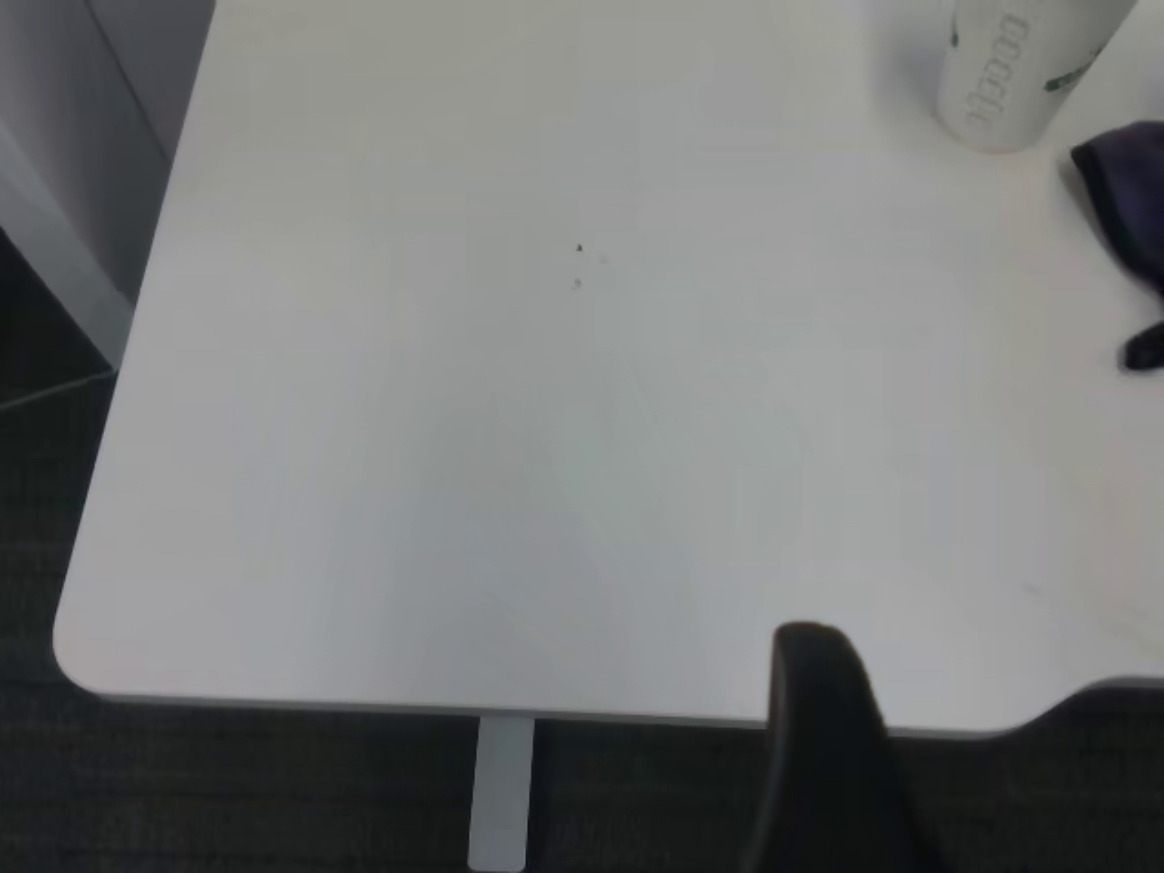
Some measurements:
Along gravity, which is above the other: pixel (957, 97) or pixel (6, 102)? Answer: pixel (6, 102)
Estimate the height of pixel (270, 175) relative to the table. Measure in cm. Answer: 0.0
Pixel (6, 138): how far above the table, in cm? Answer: 5.3
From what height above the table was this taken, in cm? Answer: 48.3
